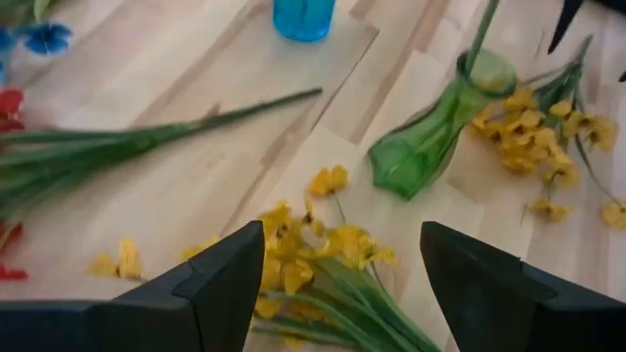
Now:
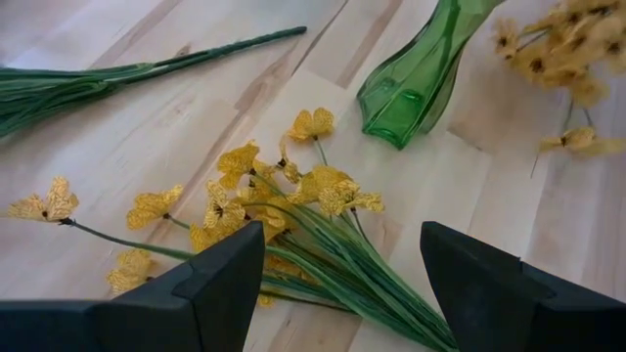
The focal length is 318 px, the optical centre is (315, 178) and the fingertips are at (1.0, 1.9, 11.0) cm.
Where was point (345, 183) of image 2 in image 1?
[364, 238]
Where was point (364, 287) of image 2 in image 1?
[379, 329]
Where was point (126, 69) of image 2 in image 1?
[164, 128]
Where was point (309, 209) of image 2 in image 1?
[333, 260]
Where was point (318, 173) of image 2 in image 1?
[341, 230]
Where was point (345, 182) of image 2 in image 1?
[364, 237]
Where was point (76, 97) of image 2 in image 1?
[122, 154]
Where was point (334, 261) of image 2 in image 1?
[354, 307]
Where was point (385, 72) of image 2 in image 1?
[396, 137]
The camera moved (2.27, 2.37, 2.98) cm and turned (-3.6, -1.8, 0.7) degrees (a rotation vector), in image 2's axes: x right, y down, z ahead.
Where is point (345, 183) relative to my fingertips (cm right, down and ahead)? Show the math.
In image 1: (364, 238)
Lens distortion: small
With the camera's turn undone = (364, 238) rotated by (3.6, 1.8, -0.7) degrees = (374, 217)
Shift in y = 217 - 183 = 34 px
Pixels from centre = 217 - 178 = 39 px
Depth = (focal length * move down - pixels from centre * move ahead) / shift = (318 * 2.37 - 39 * 2.98) / 34 = (753.66 - 116.22) / 34 = 637.44 / 34 = 18.7 cm
Right of the camera = (x - centre x) * depth / focal length = (345 - 315) * 18.7 / 318 = 1.8 cm
Down from the camera = (y - centre y) * depth / focal length = (183 - 178) * 18.7 / 318 = 0.3 cm
From the fingertips = (right, down, depth) - fingertips = (1.8, 0.3, 18.7) - (1.0, 1.9, 11.0) = (0.8, -1.6, 7.7) cm
Would the fingertips close on that exact spot? no
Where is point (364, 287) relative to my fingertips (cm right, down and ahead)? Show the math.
In image 1: (379, 329)
Lens distortion: small
With the camera's turn undone = (379, 329) rotated by (3.6, 1.8, -0.7) degrees = (389, 305)
Shift in x = 389 - 364 = 25 px
Pixels from centre = 389 - 315 = 74 px
Depth = (focal length * move right - pixels from centre * move ahead) / shift = (318 * 2.27 - 74 * 2.98) / 25 = (721.86 - 220.52) / 25 = 501.34 / 25 = 20.1 cm
Right of the camera = (x - centre x) * depth / focal length = (364 - 315) * 20.1 / 318 = 3.1 cm
Down from the camera = (y - centre y) * depth / focal length = (287 - 178) * 20.1 / 318 = 6.9 cm
From the fingertips = (right, down, depth) - fingertips = (3.1, 6.9, 20.1) - (1.0, 1.9, 11.0) = (2.1, 5.0, 9.1) cm
Would the fingertips close on that exact spot? no
